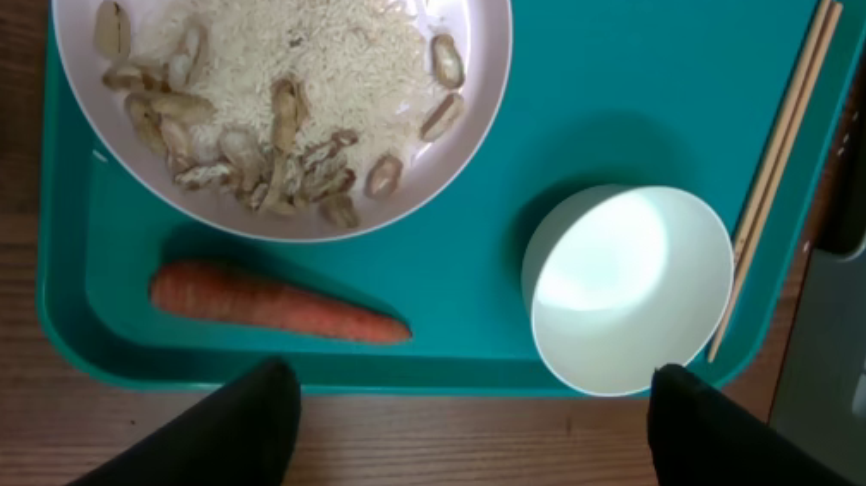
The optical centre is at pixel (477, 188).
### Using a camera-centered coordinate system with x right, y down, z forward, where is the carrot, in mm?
[-122, 45, 246]

